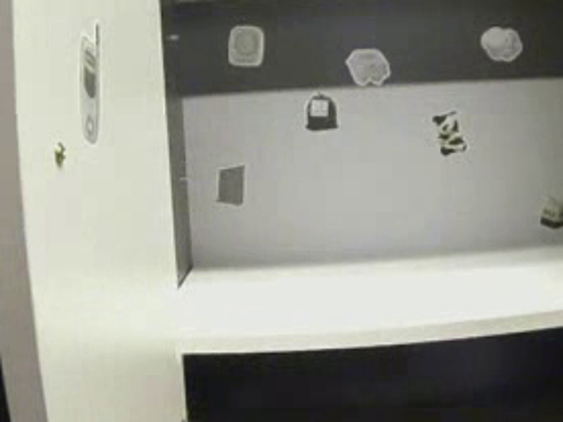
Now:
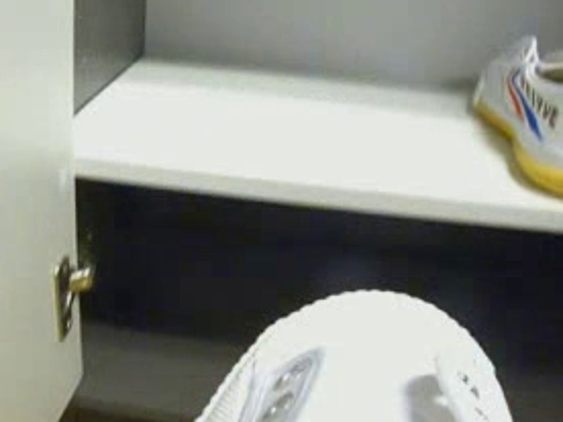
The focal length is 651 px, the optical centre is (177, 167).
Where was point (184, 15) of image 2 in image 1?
[225, 227]
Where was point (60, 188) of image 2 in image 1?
[175, 365]
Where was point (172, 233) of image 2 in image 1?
[239, 412]
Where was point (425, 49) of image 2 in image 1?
[435, 221]
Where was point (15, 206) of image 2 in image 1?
[156, 380]
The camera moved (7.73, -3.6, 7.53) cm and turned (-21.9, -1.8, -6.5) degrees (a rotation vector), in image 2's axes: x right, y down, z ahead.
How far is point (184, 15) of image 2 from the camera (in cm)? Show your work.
In image 1: (225, 227)
Lens distortion: too large to triangulate
Estimated depth ≈ 62.7 cm
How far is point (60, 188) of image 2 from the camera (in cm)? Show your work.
In image 1: (175, 365)
Lens distortion: too large to triangulate
Estimated depth ≈ 39.0 cm
